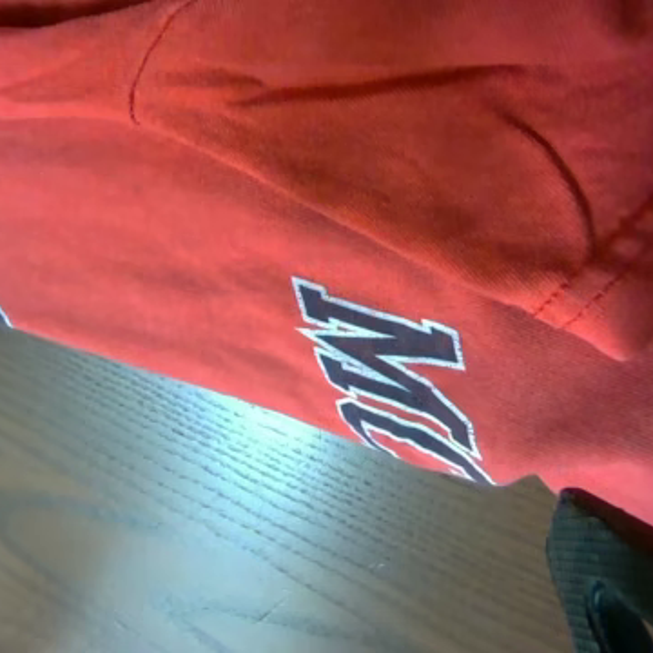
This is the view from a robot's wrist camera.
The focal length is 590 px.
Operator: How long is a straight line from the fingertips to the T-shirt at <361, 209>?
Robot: 78 millimeters
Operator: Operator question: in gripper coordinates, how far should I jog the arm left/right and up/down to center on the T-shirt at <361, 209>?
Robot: 25 millimeters to the right and 39 millimeters up
